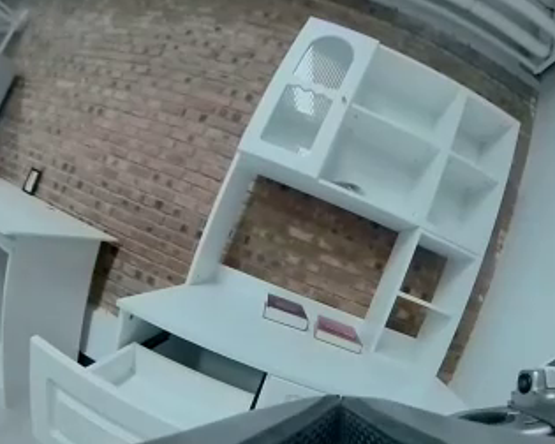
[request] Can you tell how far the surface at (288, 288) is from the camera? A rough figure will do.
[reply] 1.22 metres
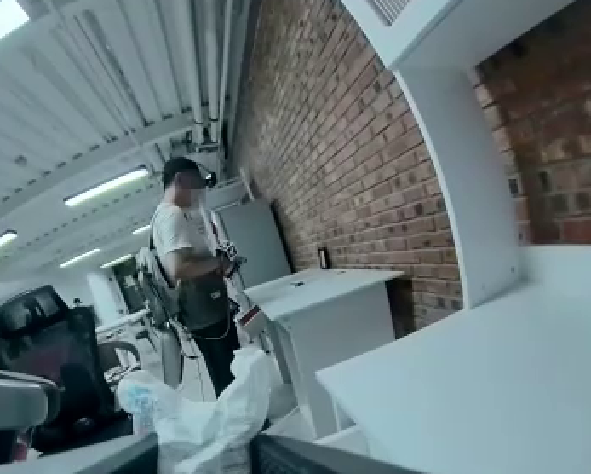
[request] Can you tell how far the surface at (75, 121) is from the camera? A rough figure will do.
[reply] 2.10 metres
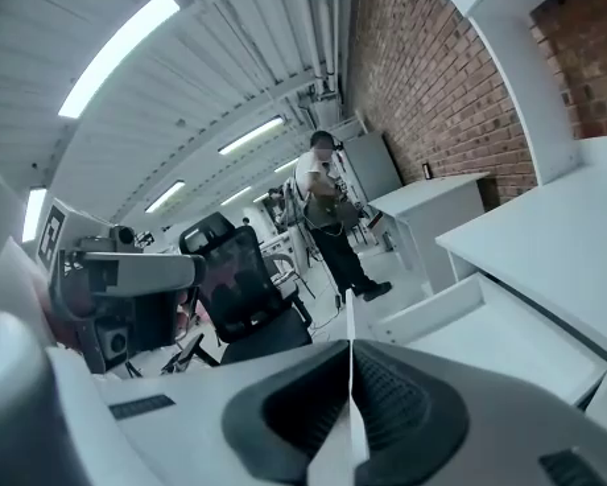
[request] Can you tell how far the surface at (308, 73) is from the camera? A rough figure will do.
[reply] 2.65 metres
